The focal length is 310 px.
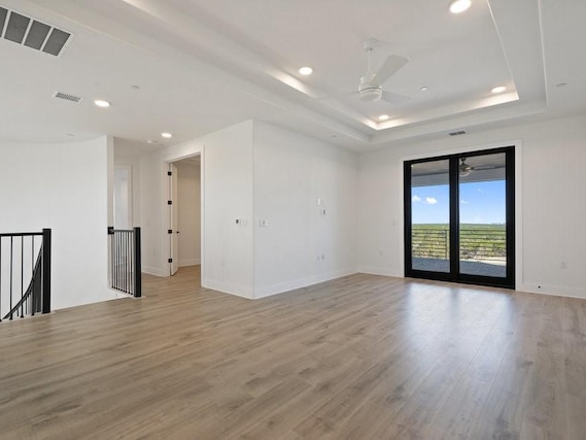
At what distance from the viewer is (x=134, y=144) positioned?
21.0ft

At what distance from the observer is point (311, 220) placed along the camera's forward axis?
19.9 ft

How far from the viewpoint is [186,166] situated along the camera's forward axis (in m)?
8.60

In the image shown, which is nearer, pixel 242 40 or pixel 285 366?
pixel 285 366

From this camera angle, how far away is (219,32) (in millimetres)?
3152

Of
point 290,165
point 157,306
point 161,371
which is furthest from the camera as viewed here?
point 290,165

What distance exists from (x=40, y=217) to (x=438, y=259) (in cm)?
842

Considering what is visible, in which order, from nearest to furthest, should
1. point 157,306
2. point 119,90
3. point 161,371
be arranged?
point 161,371
point 119,90
point 157,306

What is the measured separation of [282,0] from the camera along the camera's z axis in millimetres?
2680

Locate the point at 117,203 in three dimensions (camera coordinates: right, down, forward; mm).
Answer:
(-5192, -491, 9101)

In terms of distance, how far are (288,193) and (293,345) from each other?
10.1ft

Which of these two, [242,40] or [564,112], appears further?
[564,112]

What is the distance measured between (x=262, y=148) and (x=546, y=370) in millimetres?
4317

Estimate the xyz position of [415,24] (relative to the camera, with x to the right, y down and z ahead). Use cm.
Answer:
(120, -192, 305)

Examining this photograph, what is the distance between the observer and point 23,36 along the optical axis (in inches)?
102

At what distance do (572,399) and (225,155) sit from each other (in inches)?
200

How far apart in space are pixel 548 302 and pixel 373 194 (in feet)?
12.1

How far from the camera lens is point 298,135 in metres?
5.76

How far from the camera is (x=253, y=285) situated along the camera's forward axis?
194 inches

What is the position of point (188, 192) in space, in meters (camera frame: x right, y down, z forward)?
(-2.93, -0.78, 8.67)

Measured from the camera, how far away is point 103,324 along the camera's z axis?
3653 mm

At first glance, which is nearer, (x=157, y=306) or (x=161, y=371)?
(x=161, y=371)

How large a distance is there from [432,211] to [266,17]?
5066 millimetres
